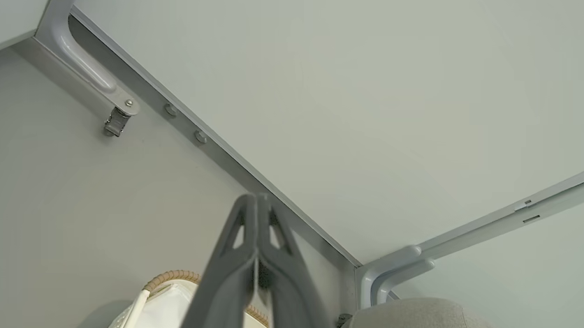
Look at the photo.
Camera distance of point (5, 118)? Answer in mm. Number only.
508
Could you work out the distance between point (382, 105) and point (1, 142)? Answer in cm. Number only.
69
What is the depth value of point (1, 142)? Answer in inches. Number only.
19
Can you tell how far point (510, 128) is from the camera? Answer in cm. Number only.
74
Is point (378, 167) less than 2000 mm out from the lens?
Yes.
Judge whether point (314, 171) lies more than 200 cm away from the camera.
No.
